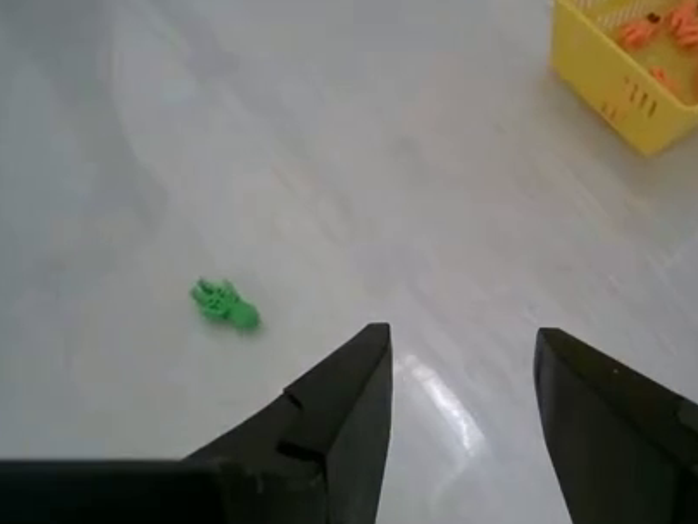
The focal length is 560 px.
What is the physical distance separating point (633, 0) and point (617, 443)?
14.85 inches

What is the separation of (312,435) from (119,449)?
0.226 meters

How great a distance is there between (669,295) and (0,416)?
0.331 meters

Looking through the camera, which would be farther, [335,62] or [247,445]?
[335,62]

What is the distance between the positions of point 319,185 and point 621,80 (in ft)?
0.590

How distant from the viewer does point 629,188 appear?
0.315 metres

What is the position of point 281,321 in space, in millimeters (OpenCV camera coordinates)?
(-32, 29, 284)

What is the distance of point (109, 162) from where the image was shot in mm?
330

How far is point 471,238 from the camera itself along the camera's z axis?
30.2cm

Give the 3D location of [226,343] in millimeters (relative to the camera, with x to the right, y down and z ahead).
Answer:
(-58, 40, 280)

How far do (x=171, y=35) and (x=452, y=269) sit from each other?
24.1 centimetres

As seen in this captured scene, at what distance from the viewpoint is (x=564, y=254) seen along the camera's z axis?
0.973ft

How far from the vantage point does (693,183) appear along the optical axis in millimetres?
316

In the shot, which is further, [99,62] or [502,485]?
[99,62]

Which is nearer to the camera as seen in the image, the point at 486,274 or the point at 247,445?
the point at 247,445

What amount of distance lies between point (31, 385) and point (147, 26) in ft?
0.770

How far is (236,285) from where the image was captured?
29.4 cm

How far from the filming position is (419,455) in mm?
253

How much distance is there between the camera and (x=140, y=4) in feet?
1.275

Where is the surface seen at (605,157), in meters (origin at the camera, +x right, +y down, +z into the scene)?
(0.156, -0.064, 0.325)

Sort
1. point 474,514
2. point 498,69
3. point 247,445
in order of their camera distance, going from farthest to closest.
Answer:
point 498,69, point 474,514, point 247,445

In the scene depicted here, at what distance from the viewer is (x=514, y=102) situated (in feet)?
1.134

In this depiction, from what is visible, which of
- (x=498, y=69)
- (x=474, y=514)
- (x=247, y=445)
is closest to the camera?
(x=247, y=445)
